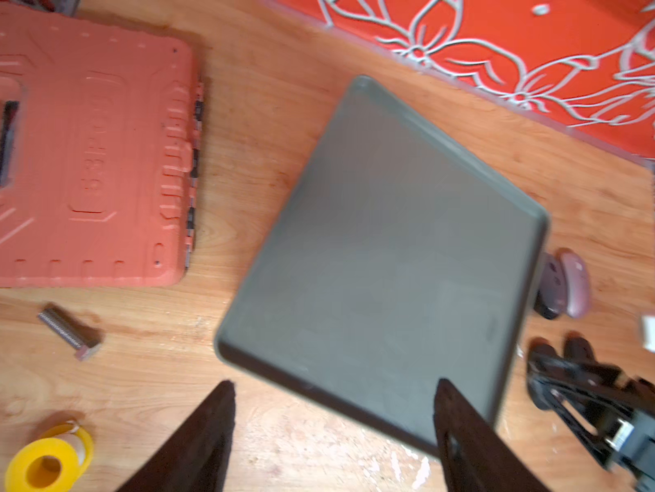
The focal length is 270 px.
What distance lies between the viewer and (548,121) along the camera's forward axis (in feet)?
1.819

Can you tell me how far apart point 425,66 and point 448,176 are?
38.1 centimetres

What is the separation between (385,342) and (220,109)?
35.7 cm

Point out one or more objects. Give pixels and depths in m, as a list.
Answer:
- cabinet (383, 255): 0.195 m

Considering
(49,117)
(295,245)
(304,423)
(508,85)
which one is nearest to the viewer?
(295,245)

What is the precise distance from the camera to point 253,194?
38.0 centimetres

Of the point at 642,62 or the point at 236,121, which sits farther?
the point at 642,62

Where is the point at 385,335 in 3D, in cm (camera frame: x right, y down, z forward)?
(4.0, 5.7, 19.0)

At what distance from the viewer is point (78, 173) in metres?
0.282

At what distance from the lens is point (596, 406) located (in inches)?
11.55

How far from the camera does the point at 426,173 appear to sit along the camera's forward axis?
21.0 cm

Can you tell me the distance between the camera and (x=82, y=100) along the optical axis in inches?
11.35

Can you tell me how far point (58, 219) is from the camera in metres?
0.274

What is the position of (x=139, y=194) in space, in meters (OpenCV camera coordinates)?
(-0.197, -0.051, 0.292)

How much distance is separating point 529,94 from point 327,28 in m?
0.406

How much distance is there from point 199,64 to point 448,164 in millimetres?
361

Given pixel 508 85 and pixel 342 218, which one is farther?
pixel 508 85

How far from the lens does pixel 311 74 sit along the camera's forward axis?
421 mm
